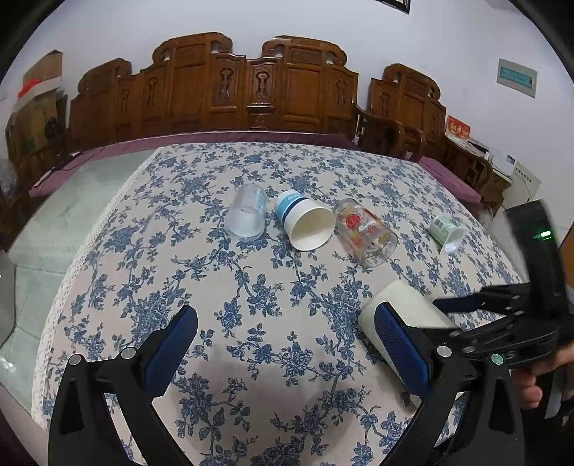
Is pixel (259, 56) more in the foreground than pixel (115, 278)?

no

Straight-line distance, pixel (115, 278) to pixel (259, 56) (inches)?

54.7 inches

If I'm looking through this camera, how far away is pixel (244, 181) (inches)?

17.9 inches

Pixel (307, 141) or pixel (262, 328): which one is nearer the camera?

pixel (262, 328)

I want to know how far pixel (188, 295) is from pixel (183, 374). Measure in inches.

3.9 inches

